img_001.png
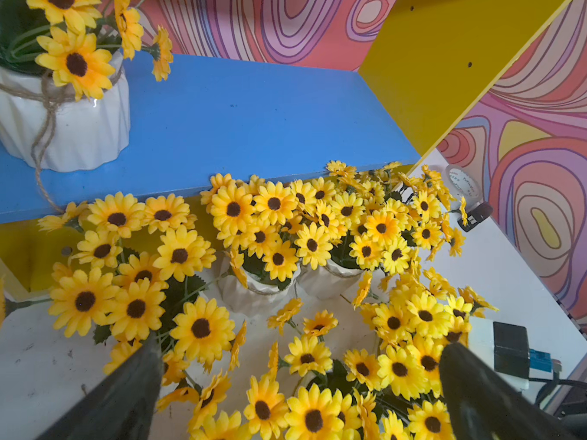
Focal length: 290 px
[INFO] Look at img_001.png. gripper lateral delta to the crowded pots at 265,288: 3.7 cm left.
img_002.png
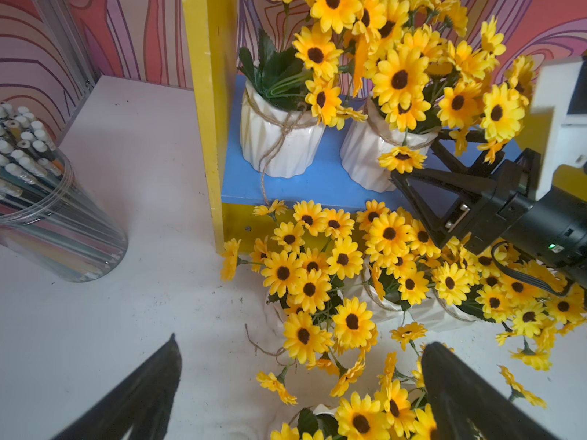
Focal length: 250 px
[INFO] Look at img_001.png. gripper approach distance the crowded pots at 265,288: 16.9 cm.
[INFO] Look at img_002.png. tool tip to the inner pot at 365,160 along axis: 20.7 cm.
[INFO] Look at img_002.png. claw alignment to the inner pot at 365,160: 7.3 cm right, 1.7 cm up.
